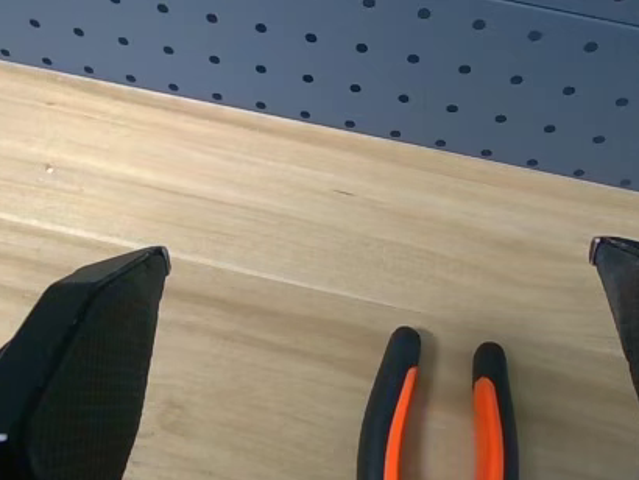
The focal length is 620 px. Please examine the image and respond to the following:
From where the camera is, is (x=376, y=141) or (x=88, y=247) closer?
(x=88, y=247)

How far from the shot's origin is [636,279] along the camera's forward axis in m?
0.09

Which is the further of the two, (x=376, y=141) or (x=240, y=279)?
(x=376, y=141)

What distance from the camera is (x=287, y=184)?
291 millimetres

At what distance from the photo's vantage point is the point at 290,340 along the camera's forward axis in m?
0.24

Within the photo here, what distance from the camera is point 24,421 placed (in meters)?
0.06

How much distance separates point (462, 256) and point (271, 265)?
0.09 metres

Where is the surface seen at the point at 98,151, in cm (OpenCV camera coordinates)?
(-10.5, -4.2, 29.0)

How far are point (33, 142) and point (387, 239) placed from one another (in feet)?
0.57

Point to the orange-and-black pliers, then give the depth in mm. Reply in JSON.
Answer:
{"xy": [488, 468], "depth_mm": 212}

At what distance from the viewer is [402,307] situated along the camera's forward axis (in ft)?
0.84

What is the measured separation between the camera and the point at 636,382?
0.305 feet

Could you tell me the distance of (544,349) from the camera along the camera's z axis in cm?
25.2

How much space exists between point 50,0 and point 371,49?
157 mm

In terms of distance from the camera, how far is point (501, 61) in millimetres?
266

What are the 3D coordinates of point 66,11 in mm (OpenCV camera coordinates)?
(-124, -112, 294)

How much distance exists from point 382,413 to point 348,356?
0.093ft
